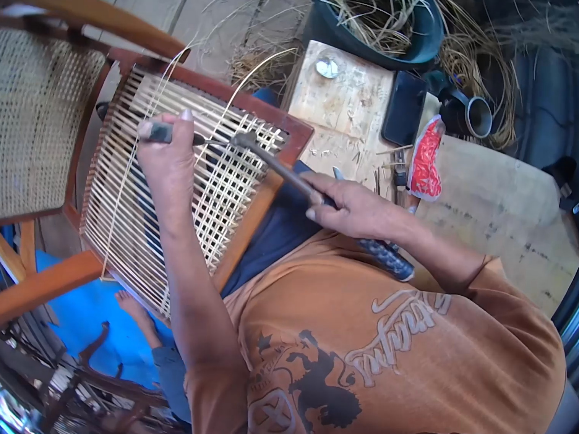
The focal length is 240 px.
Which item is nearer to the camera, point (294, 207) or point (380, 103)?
point (294, 207)

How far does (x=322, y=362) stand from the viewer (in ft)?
0.682

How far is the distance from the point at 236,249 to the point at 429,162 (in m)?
0.415

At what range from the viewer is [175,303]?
25.0 centimetres

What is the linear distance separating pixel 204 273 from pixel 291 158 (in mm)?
194

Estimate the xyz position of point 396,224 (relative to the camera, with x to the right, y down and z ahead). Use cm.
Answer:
(11.9, 0.9, 24.1)

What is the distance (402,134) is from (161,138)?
0.432 meters

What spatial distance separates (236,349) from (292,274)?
136mm

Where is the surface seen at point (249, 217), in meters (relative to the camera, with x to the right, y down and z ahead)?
(-0.060, 0.000, 0.355)

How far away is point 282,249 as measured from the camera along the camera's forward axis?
1.248 ft

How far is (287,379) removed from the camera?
0.196 m

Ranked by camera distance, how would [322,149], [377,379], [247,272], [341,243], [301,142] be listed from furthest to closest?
[322,149], [247,272], [341,243], [301,142], [377,379]

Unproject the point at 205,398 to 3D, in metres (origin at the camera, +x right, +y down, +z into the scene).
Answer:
(-0.097, 0.215, 0.202)

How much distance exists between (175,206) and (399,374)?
272 millimetres

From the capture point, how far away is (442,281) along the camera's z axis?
0.278 meters

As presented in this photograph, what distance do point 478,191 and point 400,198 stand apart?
0.178 m

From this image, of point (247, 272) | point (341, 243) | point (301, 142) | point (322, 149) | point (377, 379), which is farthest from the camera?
point (322, 149)

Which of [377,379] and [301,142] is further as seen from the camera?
[301,142]

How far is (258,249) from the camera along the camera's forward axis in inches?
15.13

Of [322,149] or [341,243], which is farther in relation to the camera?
[322,149]

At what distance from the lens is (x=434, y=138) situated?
0.411 m

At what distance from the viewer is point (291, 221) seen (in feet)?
1.209

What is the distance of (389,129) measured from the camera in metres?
0.417
